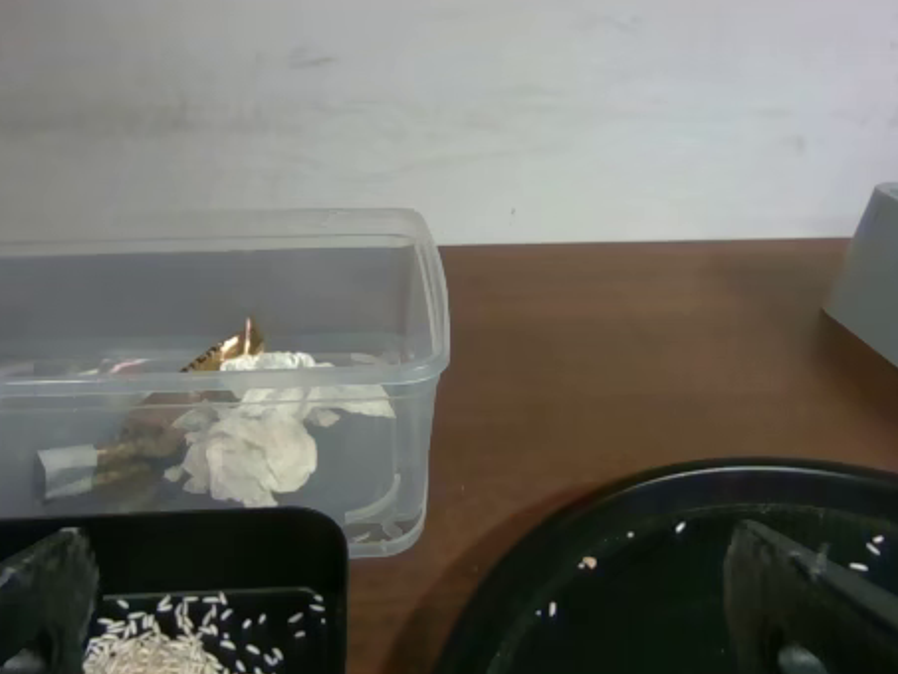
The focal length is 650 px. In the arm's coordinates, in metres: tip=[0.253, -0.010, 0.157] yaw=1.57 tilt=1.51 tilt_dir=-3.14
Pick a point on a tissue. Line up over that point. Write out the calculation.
Tissue: pixel (258, 441)
Going straight down, the gripper lands: below the picture
Error right in the picture ≈ -0.067 m
Error up in the picture ≈ 0.153 m
Picture right, in the arm's axes = (cos(yaw), sin(yaw)) = (cos(1.57), sin(1.57)) = (0.001, 1.000)
Picture up, in the arm's axes = (-sin(yaw), cos(yaw)) = (-1.000, 0.001)
Move = error right × picture right + error up × picture up = -0.067 × (0.001, 1.000) + 0.153 × (-1.000, 0.001) = (-0.153, -0.067) m
Target = tip + move = (0.253, -0.010) + (-0.153, -0.067) = (0.100, -0.077) m
Length of the move = √((-0.153)² + (-0.067)²) = 0.167 m
Lined up to begin with (within 0.02 m)? 0.167 ≥ 0.02, so no
